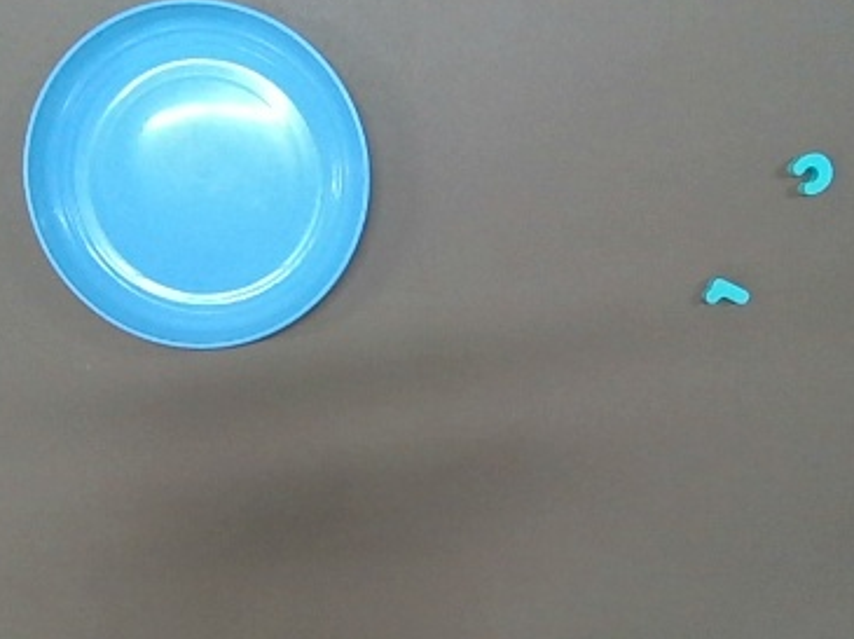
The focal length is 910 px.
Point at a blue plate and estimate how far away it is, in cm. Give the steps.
Location: (195, 141)
Endpoints: (197, 1), (197, 347)
Span in the image = 347 - 1 = 346 px
Actual span ≈ 19.8 cm
Distance from the camera = focal length * actual span / span in the image = 910 * 19.8 / 346 = 52.1 cm
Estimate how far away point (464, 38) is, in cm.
52.9
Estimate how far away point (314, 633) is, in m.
0.60
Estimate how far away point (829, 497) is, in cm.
59.5
